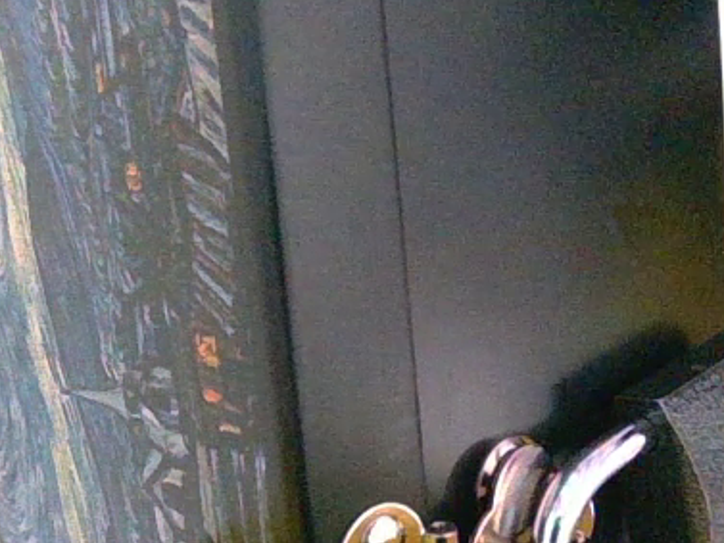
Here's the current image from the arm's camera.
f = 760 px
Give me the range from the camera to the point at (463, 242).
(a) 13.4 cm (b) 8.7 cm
b
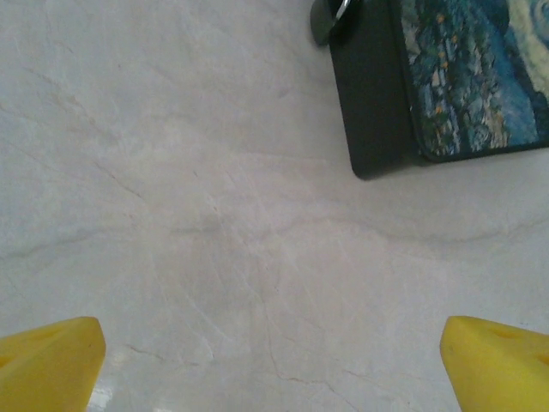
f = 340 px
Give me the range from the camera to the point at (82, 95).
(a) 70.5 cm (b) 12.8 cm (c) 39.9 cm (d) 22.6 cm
d
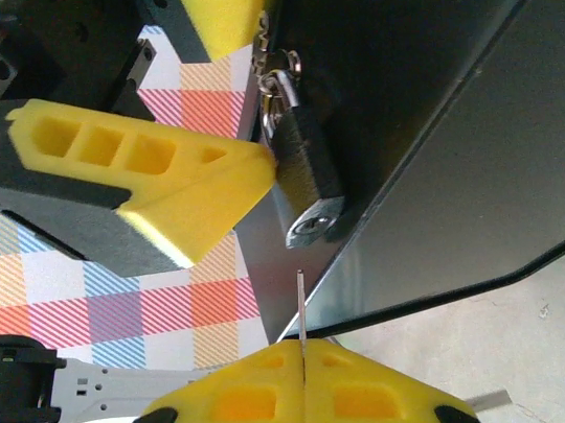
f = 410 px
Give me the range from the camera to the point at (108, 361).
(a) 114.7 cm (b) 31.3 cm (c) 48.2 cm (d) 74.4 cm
d
